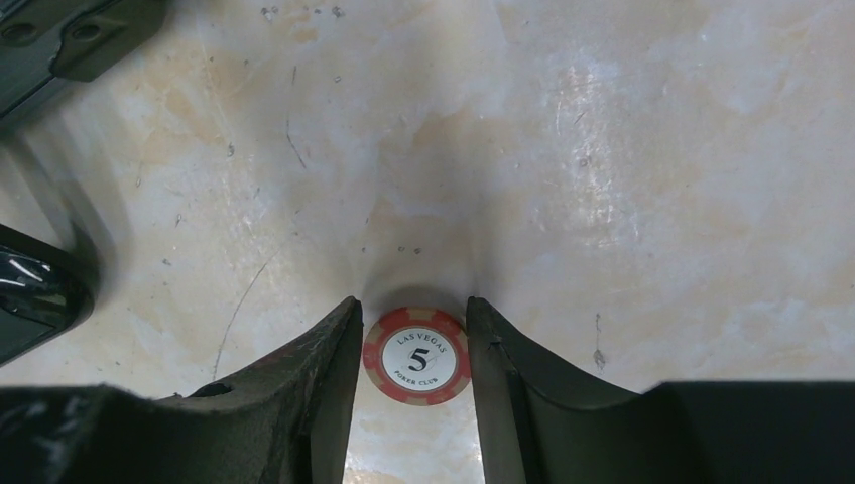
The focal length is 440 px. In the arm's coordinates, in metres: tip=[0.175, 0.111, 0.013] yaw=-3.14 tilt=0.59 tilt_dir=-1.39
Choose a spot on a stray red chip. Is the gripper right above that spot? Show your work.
Stray red chip: pixel (413, 350)
Spot straight below the gripper: (417, 301)
Offset right in the picture: about -0.001 m
Offset up in the picture: about -0.017 m
Picture right, in the arm's axes = (cos(yaw), sin(yaw)) = (cos(-3.14), sin(-3.14)) = (-1.000, -0.002)
Picture up, in the arm's axes = (-sin(yaw), cos(yaw)) = (0.002, -1.000)
Move = offset right * picture right + offset up * picture up = -0.001 * (-1.000, -0.002) + (-0.017) * (0.002, -1.000) = (0.001, 0.017) m
New position = tip + move = (0.175, 0.111) + (0.001, 0.017) = (0.176, 0.128) m
Length of the move = sqrt(0.001^2 + 0.017^2) = 0.017 m
Lined up (within 0.02 m)? 0.017 < 0.02, so yes
